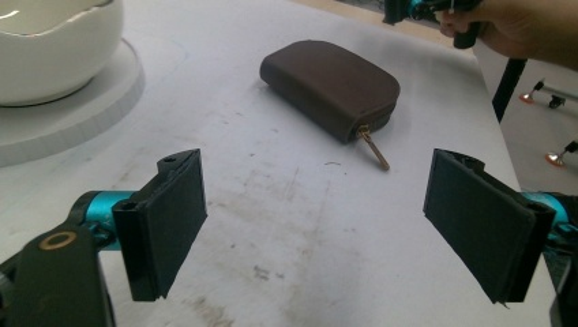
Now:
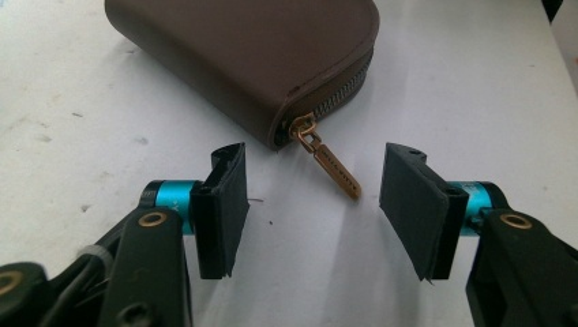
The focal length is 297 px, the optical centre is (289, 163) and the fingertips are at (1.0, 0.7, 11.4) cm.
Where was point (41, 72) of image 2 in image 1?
[216, 92]
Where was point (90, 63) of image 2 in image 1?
[240, 91]
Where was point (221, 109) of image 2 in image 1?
[318, 120]
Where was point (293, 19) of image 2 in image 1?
[358, 82]
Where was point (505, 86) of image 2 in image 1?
[468, 133]
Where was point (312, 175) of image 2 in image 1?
[364, 158]
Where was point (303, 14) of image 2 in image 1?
[362, 80]
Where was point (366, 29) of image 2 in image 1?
[393, 91]
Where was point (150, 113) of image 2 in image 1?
[276, 118]
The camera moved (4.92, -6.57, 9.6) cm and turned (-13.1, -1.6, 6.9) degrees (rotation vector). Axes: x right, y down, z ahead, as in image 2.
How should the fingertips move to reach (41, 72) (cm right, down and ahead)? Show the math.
Same point in image 1: (216, 92)
Lens distortion: small
With the camera's turn undone = (216, 92) rotated by (13.1, 1.6, -6.9) degrees = (206, 26)
Disparity in x = 206 - 41 = 165 px
Pixels from centre = 206 - 289 = -83 px
Depth = (focal length * move right - pixels from centre * move ahead) / disparity = (297 * 4.92 - (-83) * 9.6) / 165 = (1461.24 - (-796.8)) / 165 = 2258.04 / 165 = 13.7 cm
Right of the camera: about -11.6 cm
Down from the camera: about -4.2 cm
From the fingertips = (right, down, depth) - fingertips = (-11.6, -4.2, 13.7) - (1.0, 0.7, 11.4) = (-12.6, -4.9, 2.3) cm
If I closed now, would that point be between the fingertips? no
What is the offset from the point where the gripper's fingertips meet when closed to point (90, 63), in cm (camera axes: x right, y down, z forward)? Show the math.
Same point in image 1: (240, 91)
Lens distortion: small
With the camera's turn undone = (240, 91) rotated by (13.1, 1.6, -6.9) degrees = (231, 21)
Disparity in x = 231 - 90 = 141 px
Pixels from centre = 231 - 289 = -58 px
Depth = (focal length * move right - pixels from centre * move ahead) / disparity = (297 * 4.92 - (-58) * 9.6) / 141 = (1461.24 - (-556.8)) / 141 = 2018.04 / 141 = 14.3 cm
Right of the camera = (x - centre x) * depth / focal length = (90 - 289) * 14.3 / 297 = -9.6 cm
Down from the camera = (y - centre y) * depth / focal length = (63 - 163) * 14.3 / 297 = -4.8 cm
From the fingertips = (right, down, depth) - fingertips = (-9.6, -4.8, 14.3) - (1.0, 0.7, 11.4) = (-10.6, -5.5, 2.9) cm
If I closed now, would that point be between the fingertips? no
